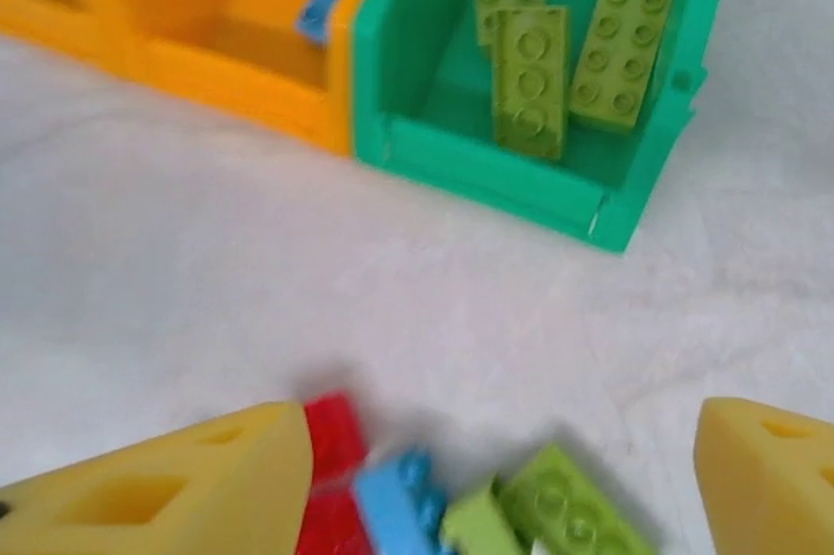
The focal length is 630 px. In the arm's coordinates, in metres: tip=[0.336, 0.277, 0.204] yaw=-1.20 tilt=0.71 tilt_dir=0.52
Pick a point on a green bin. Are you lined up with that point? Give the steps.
Green bin: at (514, 170)
Where the gripper would land if lowered vertically: (555, 379)
Gap right in the image ≈ -0.011 m
Gap up in the image ≈ 0.080 m
Image right, in the arm's axes = (cos(yaw), sin(yaw)) = (cos(-1.20), sin(-1.20)) = (0.362, -0.932)
Image up, in the arm's axes = (-sin(yaw), cos(yaw)) = (0.932, 0.362)
Move = gap right × image right + gap up × image up = -0.011 × (0.362, -0.932) + 0.080 × (0.932, 0.362) = (0.071, 0.039) m
Target = tip + move = (0.336, 0.277) + (0.071, 0.039) = (0.407, 0.316) m
Distance to move = √(0.071² + 0.039²) = 0.081 m
Lined up (within 0.02 m)? 0.081 ≥ 0.02, so no
